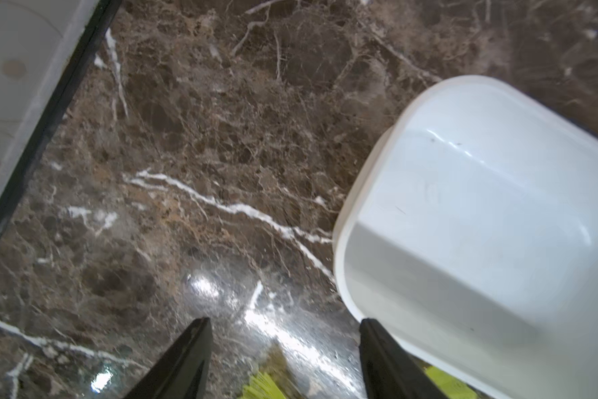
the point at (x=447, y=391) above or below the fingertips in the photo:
below
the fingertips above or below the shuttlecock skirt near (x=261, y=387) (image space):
above
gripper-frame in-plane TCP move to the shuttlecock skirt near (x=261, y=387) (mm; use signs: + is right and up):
-22, -159
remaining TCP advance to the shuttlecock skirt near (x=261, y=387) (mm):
55
